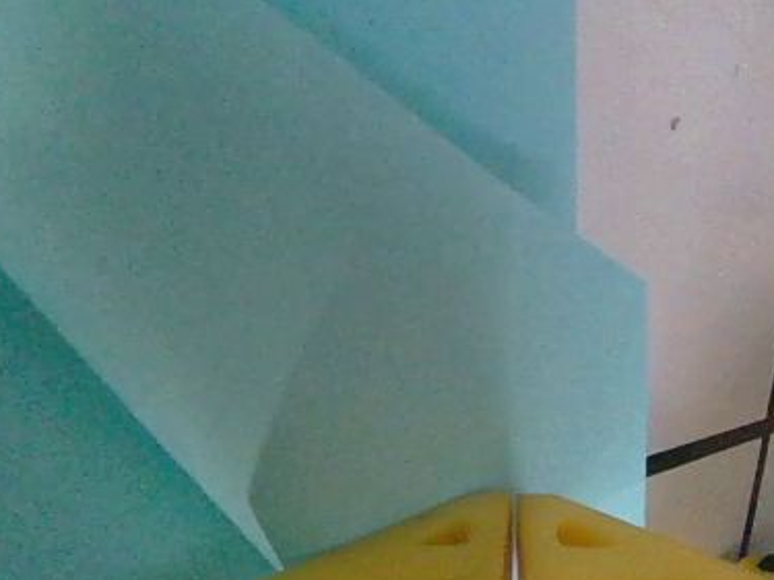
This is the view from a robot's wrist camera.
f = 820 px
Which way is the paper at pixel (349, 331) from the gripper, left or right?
left
